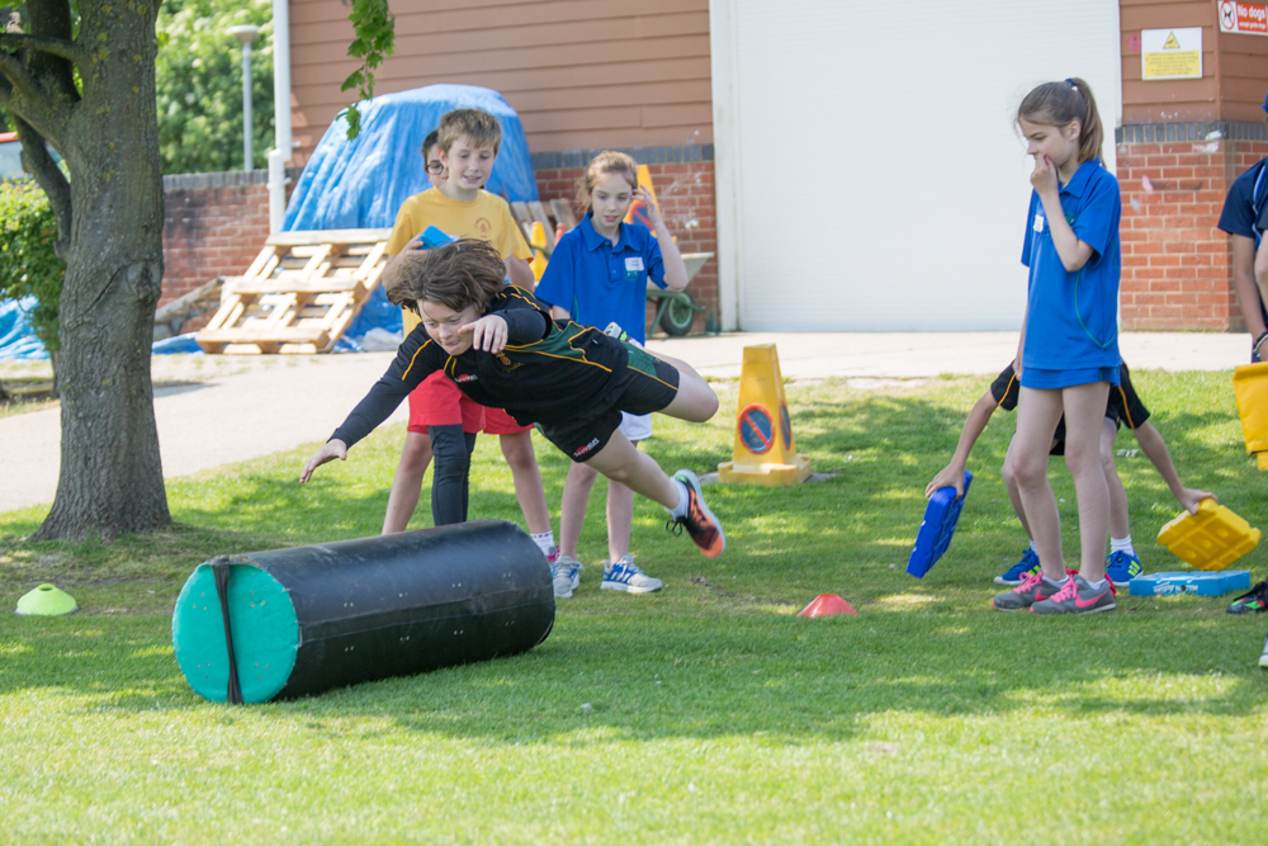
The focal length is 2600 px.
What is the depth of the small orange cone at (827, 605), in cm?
1025.8
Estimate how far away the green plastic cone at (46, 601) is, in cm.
1121.1
